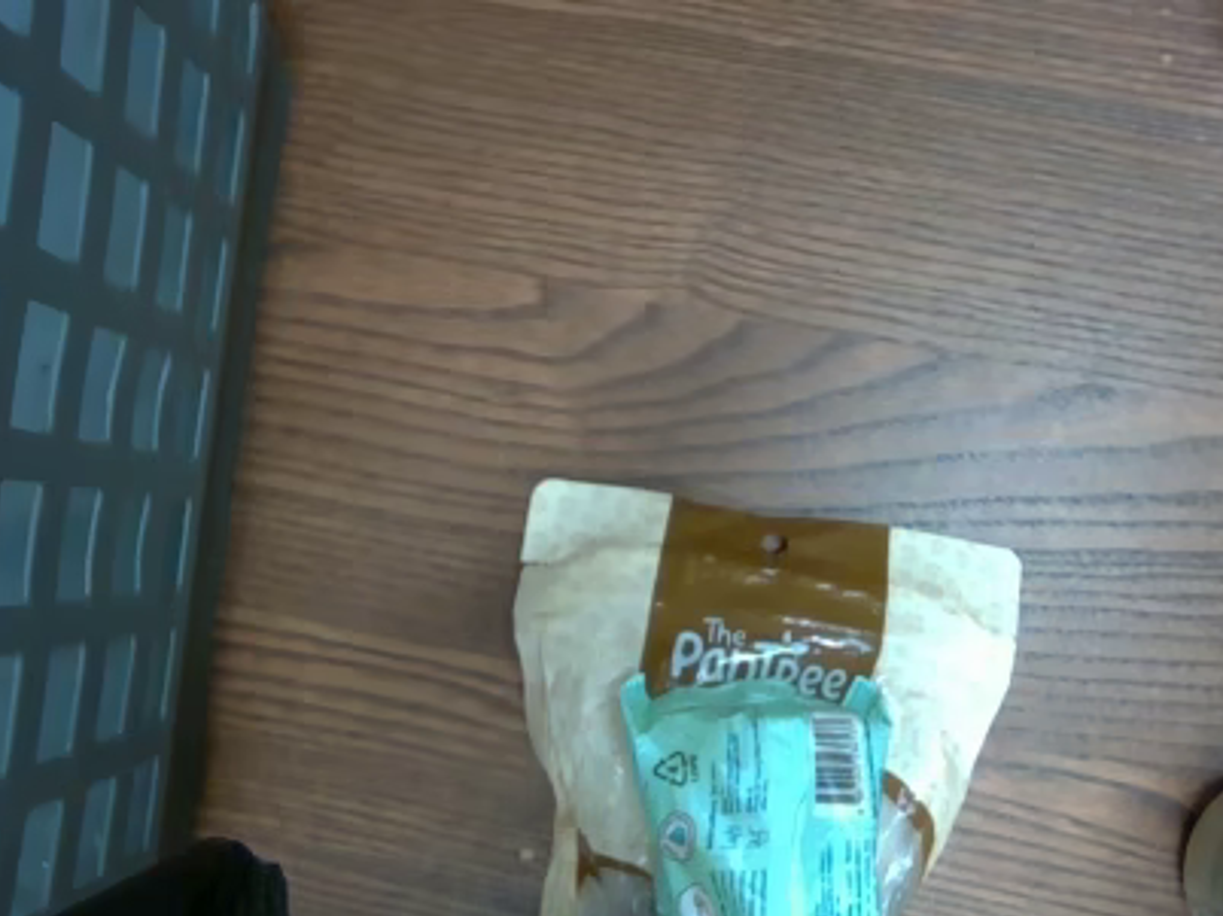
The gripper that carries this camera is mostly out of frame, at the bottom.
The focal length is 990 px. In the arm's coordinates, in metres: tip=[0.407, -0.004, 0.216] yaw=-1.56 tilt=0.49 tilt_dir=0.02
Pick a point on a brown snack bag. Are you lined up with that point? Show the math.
Brown snack bag: pixel (692, 594)
Spot straight below the gripper: (744, 695)
Error right in the image ~ -0.017 m
Error up in the image ~ 0.027 m
Image right, in the arm's axes = (cos(yaw), sin(yaw)) = (cos(-1.56), sin(-1.56)) = (0.011, -1.000)
Image up, in the arm's axes = (-sin(yaw), cos(yaw)) = (1.000, 0.011)
Move = error right * image right + error up * image up = -0.017 * (0.011, -1.000) + 0.027 * (1.000, 0.011) = (0.027, 0.017) m
Target = tip + move = (0.407, -0.004) + (0.027, 0.017) = (0.434, 0.013) m
Distance to move = sqrt(0.027**2 + 0.017**2) = 0.032 m
Lined up (within 0.02 m)? 0.032 >= 0.02, so no
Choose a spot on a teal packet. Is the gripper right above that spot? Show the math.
Teal packet: pixel (759, 759)
Spot straight below the gripper: (744, 695)
Error right in the image ~ 0.004 m
Error up in the image ~ -0.016 m
Image right, in the arm's axes = (cos(yaw), sin(yaw)) = (cos(-1.56), sin(-1.56)) = (0.011, -1.000)
Image up, in the arm's axes = (-sin(yaw), cos(yaw)) = (1.000, 0.011)
Move = error right * image right + error up * image up = 0.004 * (0.011, -1.000) + (-0.016) * (1.000, 0.011) = (-0.016, -0.004) m
Target = tip + move = (0.407, -0.004) + (-0.016, -0.004) = (0.391, -0.008) m
Distance to move = sqrt((-0.016)**2 + (-0.004)**2) = 0.016 m
Lined up (within 0.02 m)? 0.016 < 0.02, so yes
